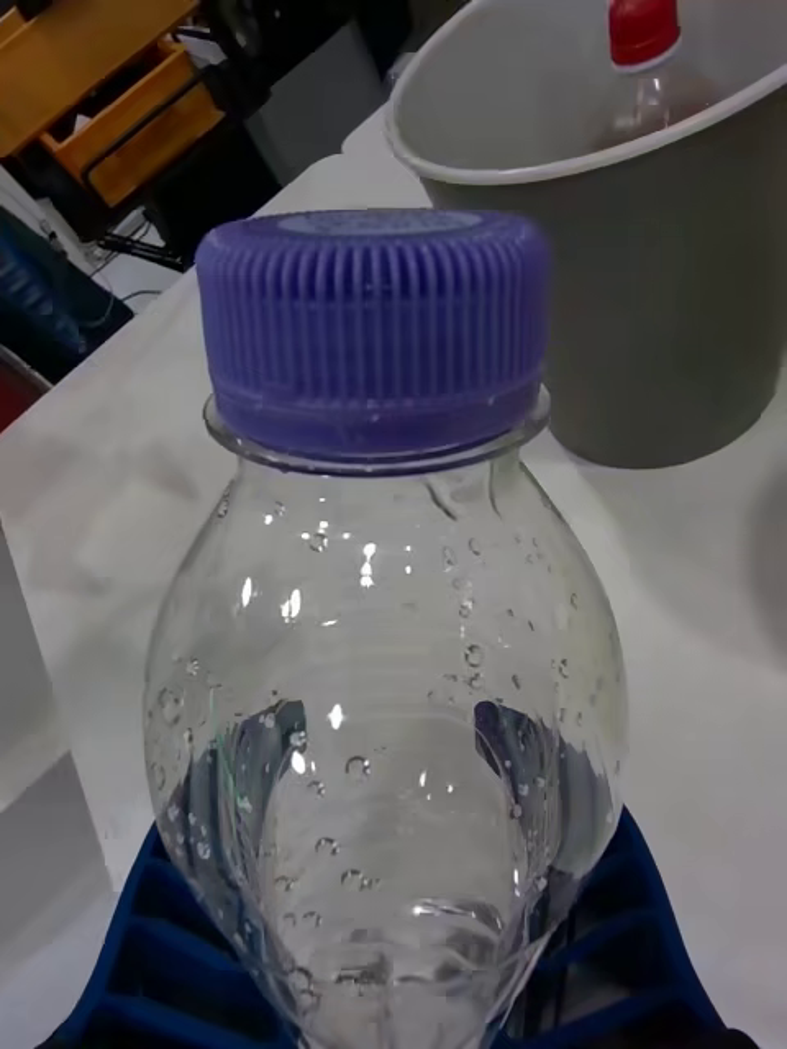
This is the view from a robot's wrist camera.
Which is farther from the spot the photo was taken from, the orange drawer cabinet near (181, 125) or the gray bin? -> the orange drawer cabinet
